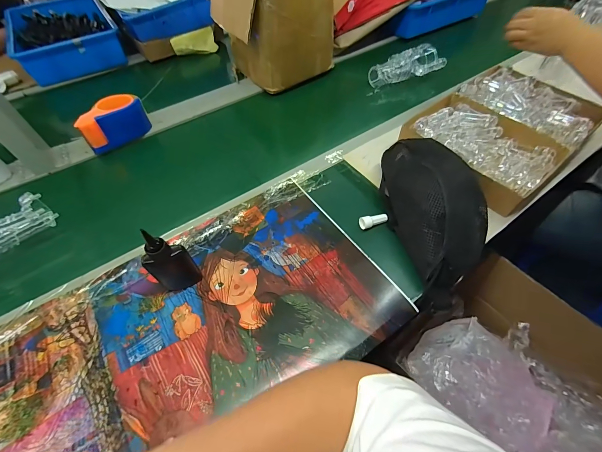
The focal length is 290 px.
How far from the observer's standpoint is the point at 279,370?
37.4 centimetres

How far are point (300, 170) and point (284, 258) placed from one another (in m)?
0.211

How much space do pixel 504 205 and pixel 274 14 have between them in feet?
1.993

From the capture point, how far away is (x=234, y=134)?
2.652 feet

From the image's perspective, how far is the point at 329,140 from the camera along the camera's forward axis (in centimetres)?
86.6

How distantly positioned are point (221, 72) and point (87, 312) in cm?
85.6

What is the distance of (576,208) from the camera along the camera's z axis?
73.4 centimetres

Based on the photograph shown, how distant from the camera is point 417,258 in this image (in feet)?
1.446

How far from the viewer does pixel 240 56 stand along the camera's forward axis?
2.568 ft

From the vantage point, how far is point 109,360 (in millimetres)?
383

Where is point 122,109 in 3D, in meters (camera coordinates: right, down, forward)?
(-0.389, -0.254, 0.622)

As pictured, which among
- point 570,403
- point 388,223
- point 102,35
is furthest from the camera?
point 102,35

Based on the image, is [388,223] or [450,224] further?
[388,223]

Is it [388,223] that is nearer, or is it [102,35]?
[388,223]

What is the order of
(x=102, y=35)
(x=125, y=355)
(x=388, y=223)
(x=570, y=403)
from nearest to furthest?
(x=125, y=355) → (x=388, y=223) → (x=570, y=403) → (x=102, y=35)

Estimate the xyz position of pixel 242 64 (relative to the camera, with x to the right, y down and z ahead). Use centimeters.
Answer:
(-16.2, -44.9, 79.5)

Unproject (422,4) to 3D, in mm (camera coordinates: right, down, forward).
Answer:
(365, -666, 859)

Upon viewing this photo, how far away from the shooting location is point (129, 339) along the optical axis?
400 millimetres

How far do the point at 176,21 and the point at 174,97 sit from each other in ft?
0.687

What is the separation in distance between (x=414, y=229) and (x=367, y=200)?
114 millimetres

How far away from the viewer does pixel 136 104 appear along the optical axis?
64.0 cm

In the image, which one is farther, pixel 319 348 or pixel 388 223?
pixel 388 223

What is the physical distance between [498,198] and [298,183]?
359 mm
